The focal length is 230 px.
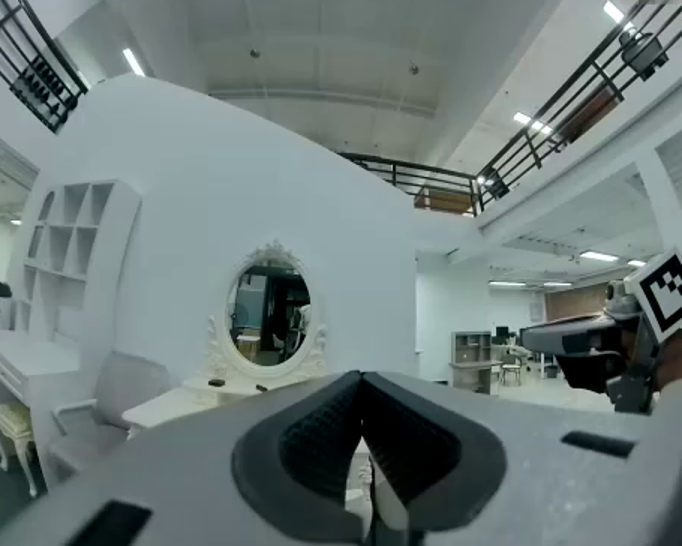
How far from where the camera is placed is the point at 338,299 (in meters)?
1.23

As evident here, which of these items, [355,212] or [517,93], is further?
[517,93]

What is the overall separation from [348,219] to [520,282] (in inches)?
217.77

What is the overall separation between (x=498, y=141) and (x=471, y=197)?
9.410ft

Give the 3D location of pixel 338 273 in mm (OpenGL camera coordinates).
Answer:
(-17, -4, -1253)

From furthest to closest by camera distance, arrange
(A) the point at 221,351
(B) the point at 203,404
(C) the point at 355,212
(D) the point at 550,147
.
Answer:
1. (D) the point at 550,147
2. (C) the point at 355,212
3. (A) the point at 221,351
4. (B) the point at 203,404

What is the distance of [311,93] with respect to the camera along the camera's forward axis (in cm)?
416.2

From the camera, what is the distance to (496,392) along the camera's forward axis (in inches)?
138.15

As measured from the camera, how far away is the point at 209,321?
111.1 cm

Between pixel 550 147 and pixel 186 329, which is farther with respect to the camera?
pixel 550 147

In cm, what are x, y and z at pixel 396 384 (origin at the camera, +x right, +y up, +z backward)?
(2.3, -4.8, -8.9)

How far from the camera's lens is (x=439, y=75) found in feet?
11.08

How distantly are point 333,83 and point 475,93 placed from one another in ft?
9.54

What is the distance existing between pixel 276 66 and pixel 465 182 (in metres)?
4.38

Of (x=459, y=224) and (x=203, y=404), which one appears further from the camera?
(x=459, y=224)

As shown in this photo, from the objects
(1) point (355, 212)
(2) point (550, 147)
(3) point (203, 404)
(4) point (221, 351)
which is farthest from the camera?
(2) point (550, 147)

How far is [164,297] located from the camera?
113.9 cm

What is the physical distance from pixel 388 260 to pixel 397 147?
5491 mm

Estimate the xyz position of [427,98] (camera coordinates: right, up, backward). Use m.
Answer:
(1.870, 3.857, -3.977)

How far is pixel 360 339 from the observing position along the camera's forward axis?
1198 mm

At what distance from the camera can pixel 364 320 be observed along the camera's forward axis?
48.08 inches

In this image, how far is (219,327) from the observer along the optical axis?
1097 millimetres

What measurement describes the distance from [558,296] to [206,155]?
303.69 inches
